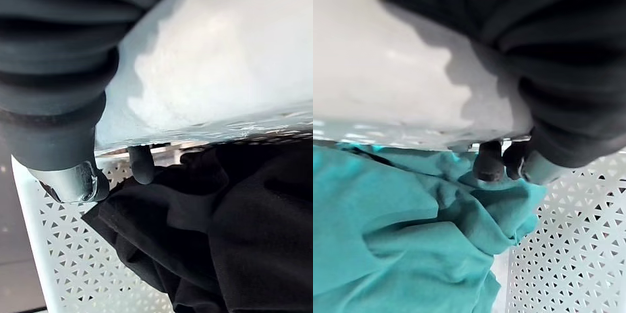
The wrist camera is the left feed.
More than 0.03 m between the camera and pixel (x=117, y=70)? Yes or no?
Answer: Yes
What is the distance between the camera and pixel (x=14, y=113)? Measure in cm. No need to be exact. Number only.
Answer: 6
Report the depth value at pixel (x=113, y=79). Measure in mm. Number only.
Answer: 66
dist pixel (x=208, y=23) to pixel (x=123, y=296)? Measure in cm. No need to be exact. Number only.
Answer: 26
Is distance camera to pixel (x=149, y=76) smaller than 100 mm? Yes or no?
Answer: Yes
